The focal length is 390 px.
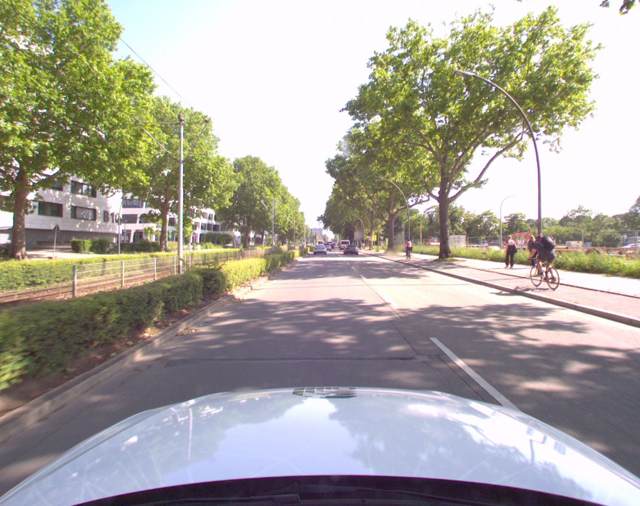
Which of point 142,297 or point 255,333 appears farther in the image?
point 255,333

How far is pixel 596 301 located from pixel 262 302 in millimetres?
8377

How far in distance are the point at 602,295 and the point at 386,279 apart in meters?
7.67

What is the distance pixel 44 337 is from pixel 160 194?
5424 centimetres

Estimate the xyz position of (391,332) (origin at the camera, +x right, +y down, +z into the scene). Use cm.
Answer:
(124, 135, 673)

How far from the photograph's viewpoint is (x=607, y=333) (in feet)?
22.2

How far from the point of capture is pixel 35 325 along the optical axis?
384 centimetres

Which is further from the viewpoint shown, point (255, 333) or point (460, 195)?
point (460, 195)

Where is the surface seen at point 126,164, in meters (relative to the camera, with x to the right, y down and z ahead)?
(-15.08, -6.81, 29.88)

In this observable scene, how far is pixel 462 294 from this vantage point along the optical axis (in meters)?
11.8

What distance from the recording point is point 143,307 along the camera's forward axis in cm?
609

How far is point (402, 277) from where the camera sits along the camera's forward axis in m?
17.8

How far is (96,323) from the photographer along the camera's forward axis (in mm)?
4837

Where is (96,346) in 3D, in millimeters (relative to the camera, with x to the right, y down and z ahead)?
(-2777, 1133, 4829)

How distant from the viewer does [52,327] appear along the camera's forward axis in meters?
4.05

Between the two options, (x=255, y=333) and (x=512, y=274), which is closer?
(x=255, y=333)

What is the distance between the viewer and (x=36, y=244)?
145 ft

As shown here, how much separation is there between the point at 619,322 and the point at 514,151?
29.3 meters

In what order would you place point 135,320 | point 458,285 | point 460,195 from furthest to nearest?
point 460,195 > point 458,285 > point 135,320

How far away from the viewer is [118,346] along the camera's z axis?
18.3 ft

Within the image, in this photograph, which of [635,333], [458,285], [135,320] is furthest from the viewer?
[458,285]

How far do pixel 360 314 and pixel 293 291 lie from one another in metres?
4.81

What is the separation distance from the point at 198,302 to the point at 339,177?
46.0 metres
